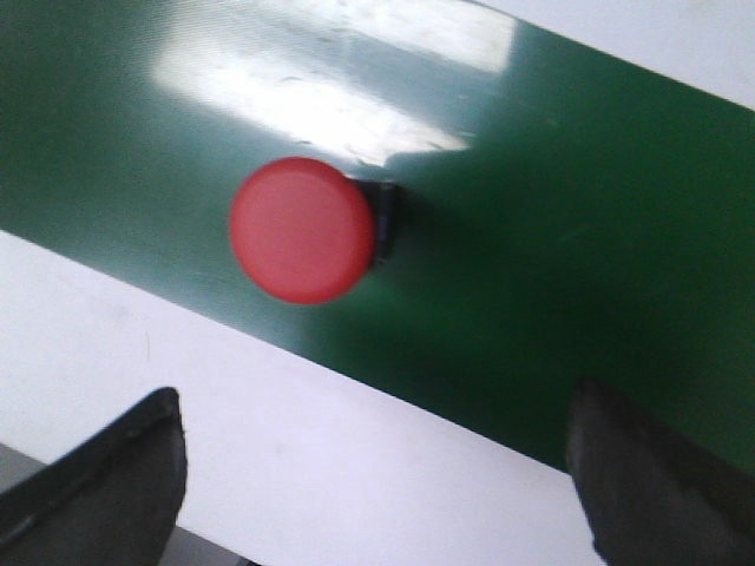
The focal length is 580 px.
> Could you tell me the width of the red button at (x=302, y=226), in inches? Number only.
1.3
